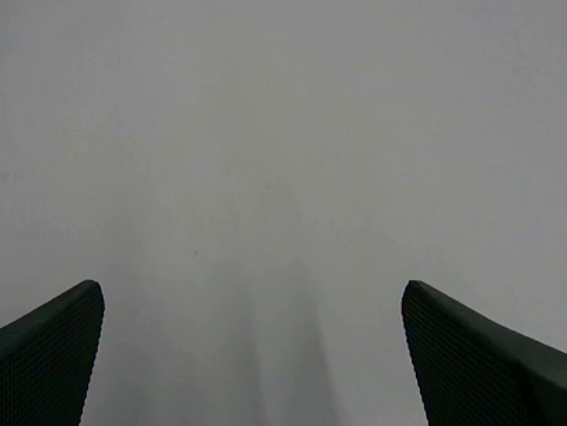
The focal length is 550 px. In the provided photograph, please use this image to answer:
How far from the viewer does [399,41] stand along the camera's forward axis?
0.302 m

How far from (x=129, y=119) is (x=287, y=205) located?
82mm

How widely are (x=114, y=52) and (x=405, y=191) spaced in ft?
0.507

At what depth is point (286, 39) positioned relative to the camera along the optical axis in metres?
0.290

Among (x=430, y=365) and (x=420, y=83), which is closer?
(x=430, y=365)

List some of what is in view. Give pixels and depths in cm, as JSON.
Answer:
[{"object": "white tabletop", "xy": [263, 104], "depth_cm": 26.6}]

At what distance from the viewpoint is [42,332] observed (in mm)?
108

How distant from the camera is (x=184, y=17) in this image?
0.940 ft

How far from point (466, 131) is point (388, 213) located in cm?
6.8

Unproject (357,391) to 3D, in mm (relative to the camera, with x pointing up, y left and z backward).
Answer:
(-67, -28, -205)

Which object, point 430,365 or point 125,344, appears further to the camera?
point 125,344

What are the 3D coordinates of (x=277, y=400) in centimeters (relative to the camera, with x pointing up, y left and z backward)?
(-6.8, 0.2, -19.9)

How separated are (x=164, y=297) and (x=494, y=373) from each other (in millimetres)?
141

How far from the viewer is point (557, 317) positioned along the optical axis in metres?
0.234

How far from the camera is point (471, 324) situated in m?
0.114

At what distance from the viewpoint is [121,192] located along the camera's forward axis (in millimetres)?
230

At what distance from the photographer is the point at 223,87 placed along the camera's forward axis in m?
0.267

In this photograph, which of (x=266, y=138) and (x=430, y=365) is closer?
(x=430, y=365)
